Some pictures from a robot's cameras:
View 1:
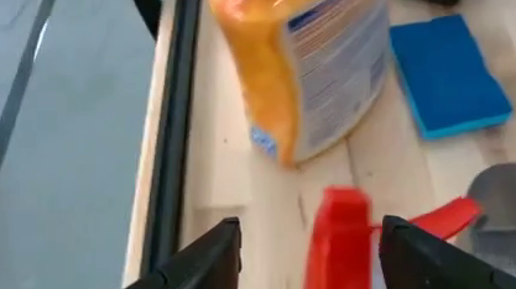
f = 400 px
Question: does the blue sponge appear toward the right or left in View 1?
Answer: right

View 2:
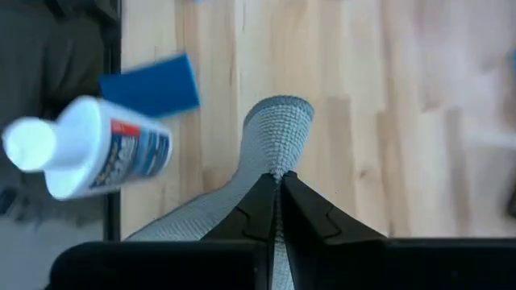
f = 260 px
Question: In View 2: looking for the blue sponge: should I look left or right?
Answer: left

